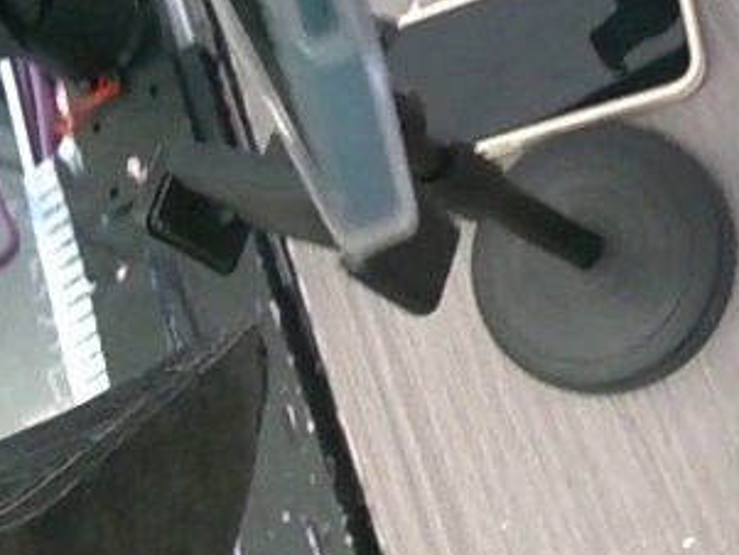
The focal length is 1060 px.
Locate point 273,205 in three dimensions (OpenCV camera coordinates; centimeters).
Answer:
(-2.2, -1.7, 26.0)

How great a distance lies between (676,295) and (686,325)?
1.2cm

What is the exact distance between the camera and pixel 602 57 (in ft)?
1.448

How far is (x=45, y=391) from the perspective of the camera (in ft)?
1.923

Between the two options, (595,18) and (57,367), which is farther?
(57,367)

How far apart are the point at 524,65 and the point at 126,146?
225 mm

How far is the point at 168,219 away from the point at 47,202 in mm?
364

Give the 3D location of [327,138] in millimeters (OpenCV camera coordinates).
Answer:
(-5, -17, 132)

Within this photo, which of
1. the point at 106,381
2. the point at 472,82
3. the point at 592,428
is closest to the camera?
the point at 592,428

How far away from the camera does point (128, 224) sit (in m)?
0.575

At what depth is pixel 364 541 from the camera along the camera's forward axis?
0.480 meters

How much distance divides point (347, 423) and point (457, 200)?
197 millimetres

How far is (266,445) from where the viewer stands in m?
0.510

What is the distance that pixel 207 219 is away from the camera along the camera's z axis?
0.908ft

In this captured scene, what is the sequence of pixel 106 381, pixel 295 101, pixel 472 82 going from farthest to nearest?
pixel 106 381 > pixel 472 82 > pixel 295 101

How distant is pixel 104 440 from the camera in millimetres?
107

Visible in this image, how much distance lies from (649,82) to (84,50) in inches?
11.48

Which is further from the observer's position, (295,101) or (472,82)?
(472,82)

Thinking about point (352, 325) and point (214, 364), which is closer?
point (214, 364)

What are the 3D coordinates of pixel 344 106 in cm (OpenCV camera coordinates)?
(-0.2, -2.0, 12.8)

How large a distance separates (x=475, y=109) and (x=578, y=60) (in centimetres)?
5.2

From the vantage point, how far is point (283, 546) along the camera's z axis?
0.496 metres

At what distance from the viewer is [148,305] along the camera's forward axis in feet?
1.835
